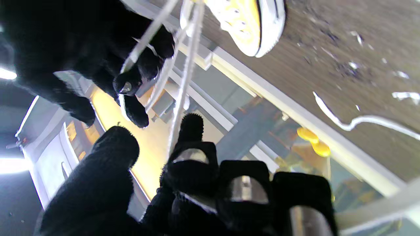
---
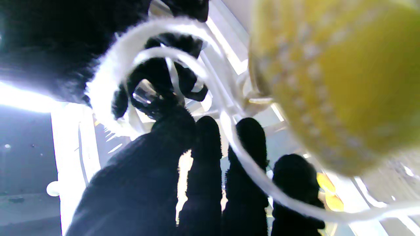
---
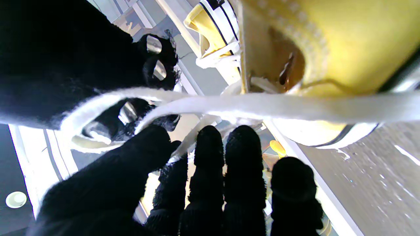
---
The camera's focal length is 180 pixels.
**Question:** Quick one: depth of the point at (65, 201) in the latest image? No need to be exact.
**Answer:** Approximately 0.05 m.

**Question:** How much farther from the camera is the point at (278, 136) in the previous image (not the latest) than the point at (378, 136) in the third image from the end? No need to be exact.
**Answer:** 0.18 m.

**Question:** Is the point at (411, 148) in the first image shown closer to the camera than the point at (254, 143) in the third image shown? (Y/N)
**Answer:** N.

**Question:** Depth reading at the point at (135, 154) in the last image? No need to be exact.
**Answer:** Approximately 0.07 m.

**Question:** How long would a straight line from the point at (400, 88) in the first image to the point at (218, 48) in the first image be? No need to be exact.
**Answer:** Approximately 0.48 m.

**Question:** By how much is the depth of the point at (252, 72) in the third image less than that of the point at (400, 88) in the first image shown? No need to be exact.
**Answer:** 0.08 m.

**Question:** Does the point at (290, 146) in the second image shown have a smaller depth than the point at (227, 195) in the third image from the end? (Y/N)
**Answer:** N.

